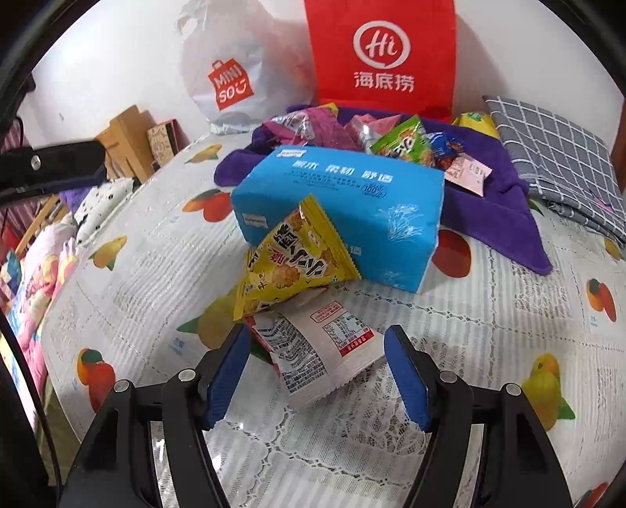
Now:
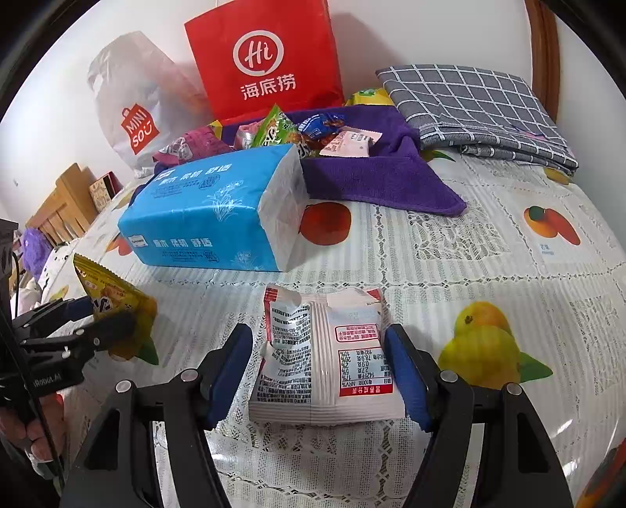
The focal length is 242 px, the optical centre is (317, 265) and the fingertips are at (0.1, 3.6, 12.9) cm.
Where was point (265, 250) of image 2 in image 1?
[418, 276]
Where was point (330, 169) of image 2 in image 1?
[464, 205]
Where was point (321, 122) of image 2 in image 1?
[444, 143]
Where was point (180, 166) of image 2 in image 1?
[306, 147]
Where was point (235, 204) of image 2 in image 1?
[415, 232]
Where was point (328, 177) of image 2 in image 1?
[461, 212]
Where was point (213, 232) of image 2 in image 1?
[371, 245]
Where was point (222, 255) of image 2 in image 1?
[365, 266]
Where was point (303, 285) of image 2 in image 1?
[435, 312]
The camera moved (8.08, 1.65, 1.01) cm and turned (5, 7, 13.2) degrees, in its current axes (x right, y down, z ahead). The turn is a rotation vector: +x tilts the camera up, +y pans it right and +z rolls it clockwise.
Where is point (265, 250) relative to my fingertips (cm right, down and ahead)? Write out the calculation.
Match in image 1: (418, 276)
Lens distortion: small
With the camera's turn undone = (418, 276) rotated by (-5, -7, -13.2) degrees = (388, 277)
Shift in x = 388 − 265 = 123 px
Pixels from centre = 388 − 317 = 71 px
Depth = (focal length × move right − pixels from centre × move ahead) / shift = (242 × 8.08 − 71 × 1.01) / 123 = (1955.36 − 71.71) / 123 = 1883.65 / 123 = 15.3 cm
Right of the camera = (x − centre x) × depth / focal length = (265 − 317) × 15.3 / 242 = -3.3 cm
Down from the camera = (y − centre y) × depth / focal length = (250 − 265) × 15.3 / 242 = -0.9 cm
From the fingertips = (right, down, depth) − fingertips = (-3.3, -0.9, 15.3) − (0.1, 3.6, 12.9) = (-3.4, -4.5, 2.4) cm
Between the fingers? no
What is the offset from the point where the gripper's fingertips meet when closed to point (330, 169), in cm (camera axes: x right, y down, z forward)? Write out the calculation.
Match in image 1: (464, 205)
Lens distortion: too large to triangulate
Estimated depth ≈ 18.8 cm
Right of the camera ≈ 1.0 cm
Down from the camera ≈ -7.9 cm
From the fingertips = (right, down, depth) − fingertips = (1.0, -7.9, 18.8) − (0.1, 3.6, 12.9) = (0.9, -11.5, 5.9) cm
Between the fingers? no
